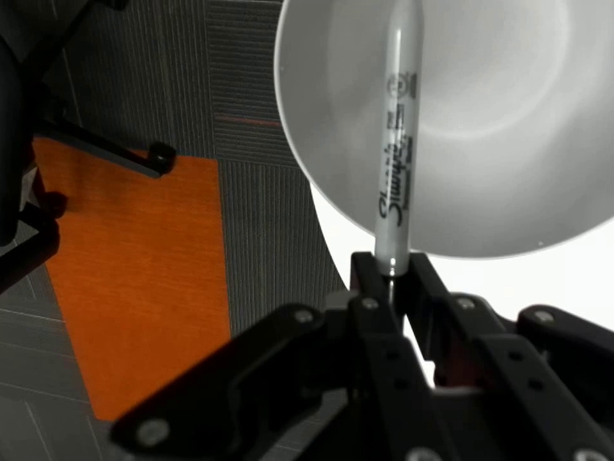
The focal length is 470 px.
How far is the marker at pixel (396, 140) located from the bowl at pixel (530, 217)? Answer in a sentence. -> Between the marker at pixel (396, 140) and the bowl at pixel (530, 217), the distance is 12.0 cm.
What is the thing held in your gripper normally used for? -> It is normally used for writing or drawing.
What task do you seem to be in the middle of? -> Moving a marker into or out of a bowl
How far back from the lens is the surface at (312, 89)? Answer in a sentence. -> Looking through the camera, the surface at (312, 89) is about 22.7 cm away.
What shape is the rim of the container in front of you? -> Round
